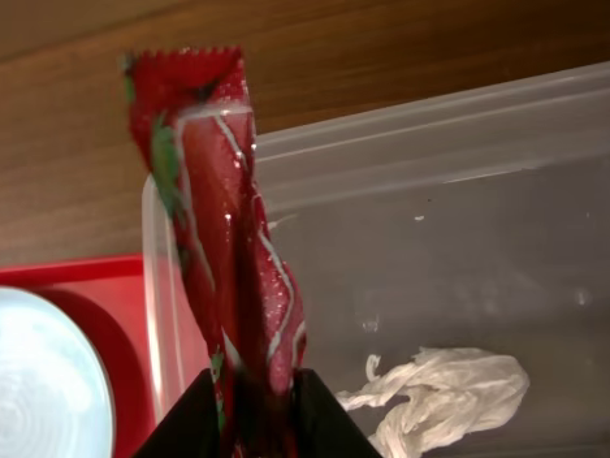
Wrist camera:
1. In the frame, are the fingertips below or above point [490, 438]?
above
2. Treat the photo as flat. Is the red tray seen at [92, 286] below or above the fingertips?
above
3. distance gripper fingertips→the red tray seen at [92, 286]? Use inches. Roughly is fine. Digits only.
9
